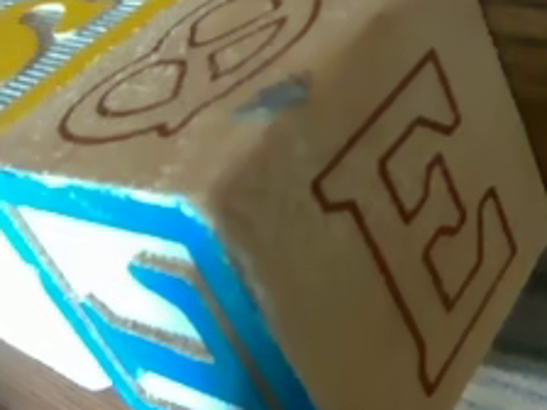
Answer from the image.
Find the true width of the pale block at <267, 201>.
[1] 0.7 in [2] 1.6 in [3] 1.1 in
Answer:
[2] 1.6 in
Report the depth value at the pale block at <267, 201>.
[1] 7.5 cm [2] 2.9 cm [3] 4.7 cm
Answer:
[3] 4.7 cm
